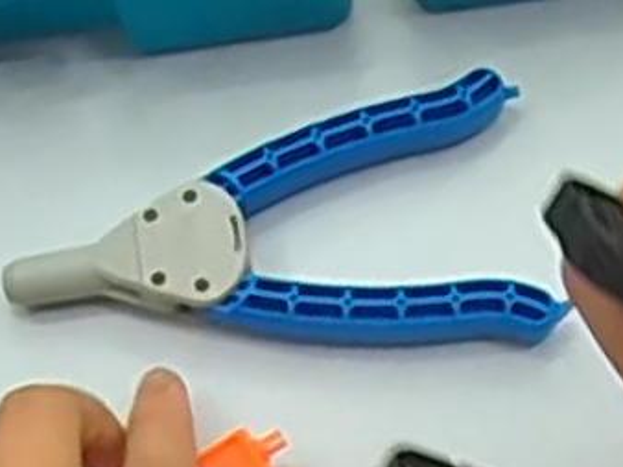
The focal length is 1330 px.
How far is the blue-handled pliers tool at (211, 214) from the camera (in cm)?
33.0
